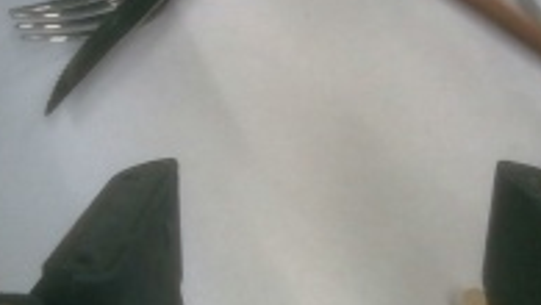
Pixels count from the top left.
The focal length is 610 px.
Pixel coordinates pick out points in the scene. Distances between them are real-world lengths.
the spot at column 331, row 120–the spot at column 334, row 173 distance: 2.0 cm
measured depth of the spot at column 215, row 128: 22.1 cm
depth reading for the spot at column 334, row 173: 21.6 cm
